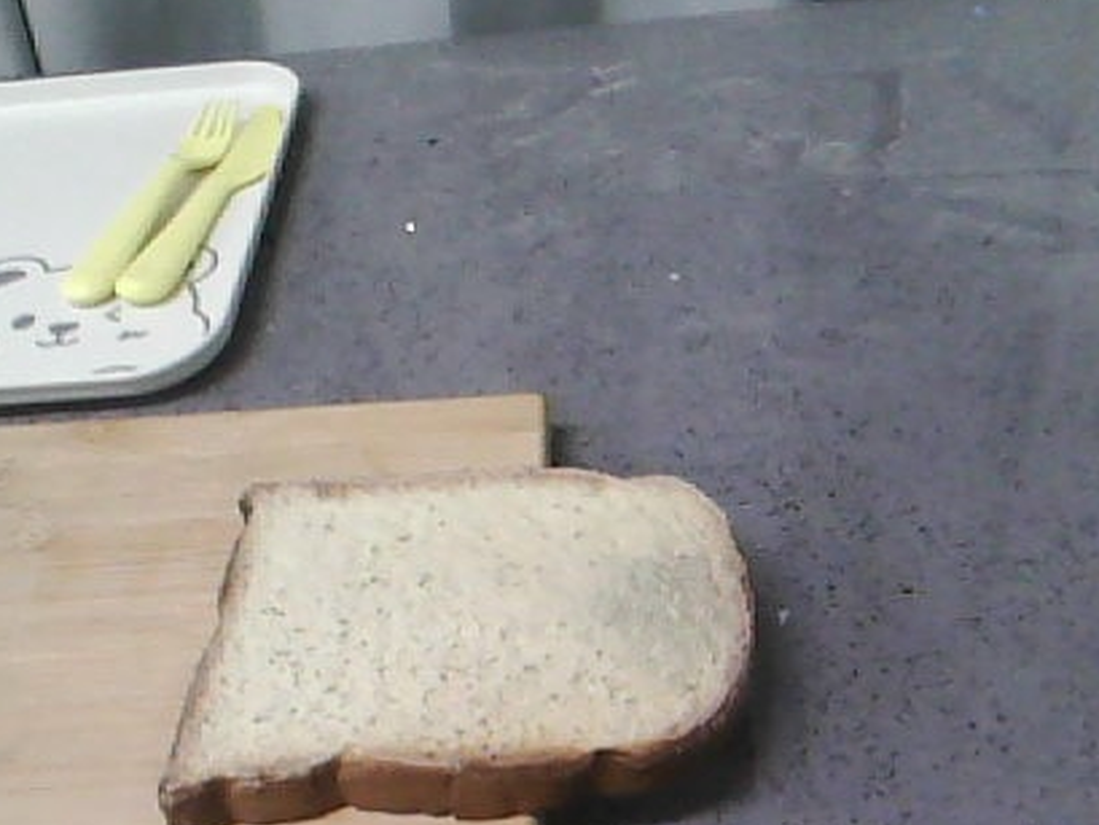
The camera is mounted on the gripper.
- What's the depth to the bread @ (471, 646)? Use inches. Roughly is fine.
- Somewhere near 13 in.
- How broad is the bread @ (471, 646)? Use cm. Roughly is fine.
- Maybe 13 cm.
